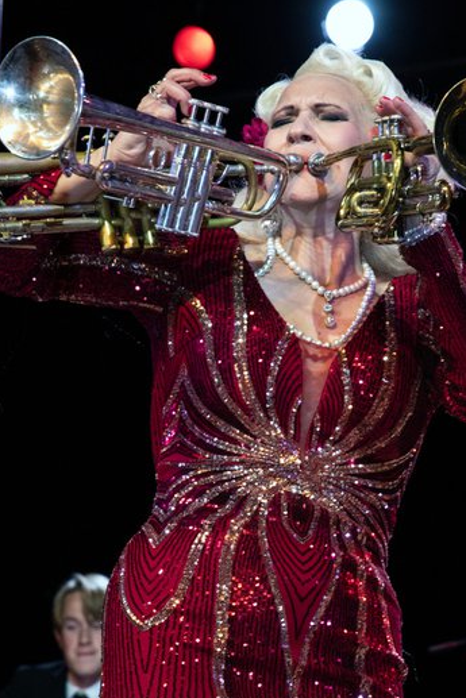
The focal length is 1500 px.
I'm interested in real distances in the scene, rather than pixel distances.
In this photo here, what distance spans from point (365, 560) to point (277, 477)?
221mm

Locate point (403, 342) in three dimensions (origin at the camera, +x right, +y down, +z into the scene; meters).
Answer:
(0.33, -0.01, 2.89)

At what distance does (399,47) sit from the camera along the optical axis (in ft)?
19.2

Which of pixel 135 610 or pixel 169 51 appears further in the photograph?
pixel 169 51

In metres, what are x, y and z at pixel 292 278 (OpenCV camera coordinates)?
(0.12, -0.14, 2.95)

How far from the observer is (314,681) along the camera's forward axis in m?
2.57

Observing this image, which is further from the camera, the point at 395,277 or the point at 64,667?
the point at 64,667

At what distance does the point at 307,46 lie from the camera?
5978mm

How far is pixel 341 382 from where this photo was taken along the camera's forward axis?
2781mm

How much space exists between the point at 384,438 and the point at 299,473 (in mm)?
197

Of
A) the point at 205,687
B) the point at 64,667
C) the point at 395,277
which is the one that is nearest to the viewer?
the point at 205,687

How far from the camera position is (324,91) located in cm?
313

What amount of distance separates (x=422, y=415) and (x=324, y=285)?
32 cm

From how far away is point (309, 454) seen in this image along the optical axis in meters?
2.72

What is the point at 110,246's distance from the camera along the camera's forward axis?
281cm

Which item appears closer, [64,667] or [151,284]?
[151,284]

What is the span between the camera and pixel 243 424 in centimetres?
272

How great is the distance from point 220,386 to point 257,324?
15 cm

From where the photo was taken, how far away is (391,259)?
305 cm

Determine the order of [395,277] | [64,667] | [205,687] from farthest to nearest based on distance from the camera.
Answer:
[64,667] → [395,277] → [205,687]

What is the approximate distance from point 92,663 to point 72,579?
381 millimetres

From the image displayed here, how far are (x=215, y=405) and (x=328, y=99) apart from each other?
768 millimetres

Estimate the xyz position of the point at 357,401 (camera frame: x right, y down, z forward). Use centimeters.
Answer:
(23, 10, 277)
